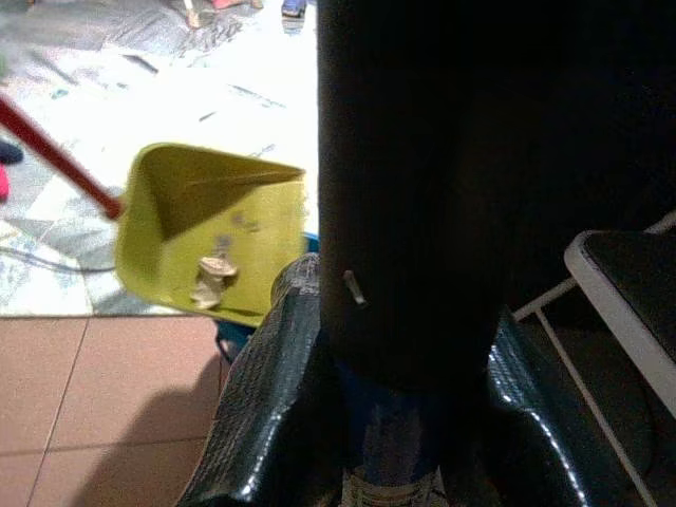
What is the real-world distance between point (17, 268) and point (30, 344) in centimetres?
22.3

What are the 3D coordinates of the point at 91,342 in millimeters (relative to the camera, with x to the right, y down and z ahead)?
(-523, 204, 922)

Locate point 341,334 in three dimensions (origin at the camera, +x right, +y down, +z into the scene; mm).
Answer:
(1, 12, 60)

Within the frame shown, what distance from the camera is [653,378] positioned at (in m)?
0.545

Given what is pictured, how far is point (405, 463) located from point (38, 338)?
3.509ft

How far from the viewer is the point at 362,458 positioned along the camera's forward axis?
6.7cm

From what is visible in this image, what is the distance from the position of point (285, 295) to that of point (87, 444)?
933 millimetres

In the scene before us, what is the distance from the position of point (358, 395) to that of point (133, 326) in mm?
1020

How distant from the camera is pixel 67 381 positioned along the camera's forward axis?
86.4 cm

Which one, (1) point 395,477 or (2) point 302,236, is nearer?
(1) point 395,477

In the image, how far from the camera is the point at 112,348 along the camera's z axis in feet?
3.027

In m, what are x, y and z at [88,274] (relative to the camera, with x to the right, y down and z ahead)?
(-0.594, 0.065, 1.036)

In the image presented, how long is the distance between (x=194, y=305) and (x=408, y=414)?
1.911 ft

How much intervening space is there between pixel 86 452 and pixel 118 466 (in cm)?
6.7

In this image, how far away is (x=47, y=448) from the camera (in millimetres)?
789

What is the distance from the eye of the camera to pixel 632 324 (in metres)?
0.580

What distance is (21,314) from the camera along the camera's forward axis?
3.081ft

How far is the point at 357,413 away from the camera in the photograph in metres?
0.064

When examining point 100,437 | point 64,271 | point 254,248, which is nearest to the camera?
point 254,248

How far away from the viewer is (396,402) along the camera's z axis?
6.1 cm

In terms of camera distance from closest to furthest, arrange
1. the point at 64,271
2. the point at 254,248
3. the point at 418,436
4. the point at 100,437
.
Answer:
the point at 418,436 → the point at 254,248 → the point at 100,437 → the point at 64,271

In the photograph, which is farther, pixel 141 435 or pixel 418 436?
pixel 141 435

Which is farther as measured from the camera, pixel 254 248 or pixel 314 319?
pixel 254 248
